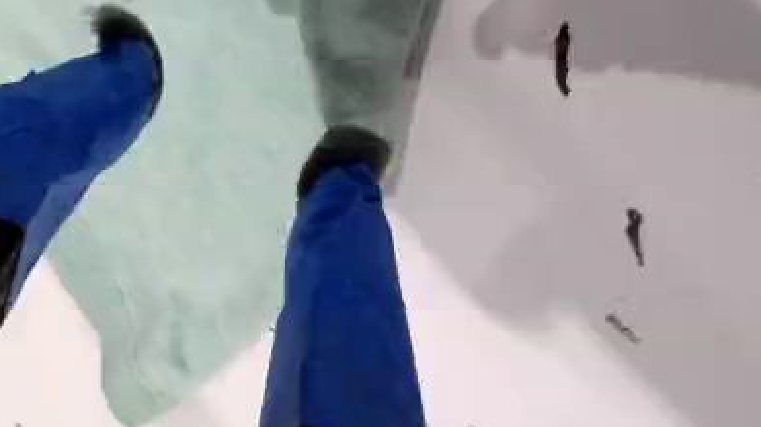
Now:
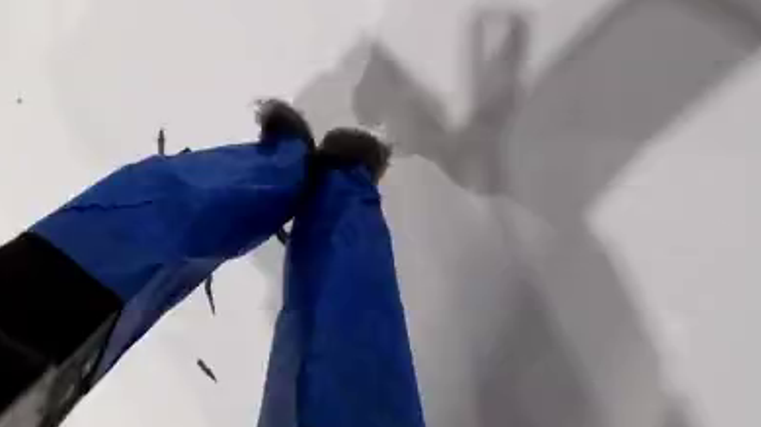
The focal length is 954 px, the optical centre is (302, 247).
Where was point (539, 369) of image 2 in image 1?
out of view
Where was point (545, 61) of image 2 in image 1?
out of view
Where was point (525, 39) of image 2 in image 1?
out of view
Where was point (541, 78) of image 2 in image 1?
out of view
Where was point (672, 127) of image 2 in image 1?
out of view
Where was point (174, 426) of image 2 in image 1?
out of view
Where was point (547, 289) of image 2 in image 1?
out of view
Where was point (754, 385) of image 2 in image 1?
out of view
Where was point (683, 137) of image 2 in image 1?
out of view
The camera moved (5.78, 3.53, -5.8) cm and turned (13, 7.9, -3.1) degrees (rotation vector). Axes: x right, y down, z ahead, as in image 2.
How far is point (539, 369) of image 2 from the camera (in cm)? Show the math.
Same point in image 1: out of view, so can't triangulate
Depth ≈ 16.8 cm
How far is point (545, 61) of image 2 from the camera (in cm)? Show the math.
Same point in image 1: out of view, so can't triangulate
Depth ≈ 15.8 cm
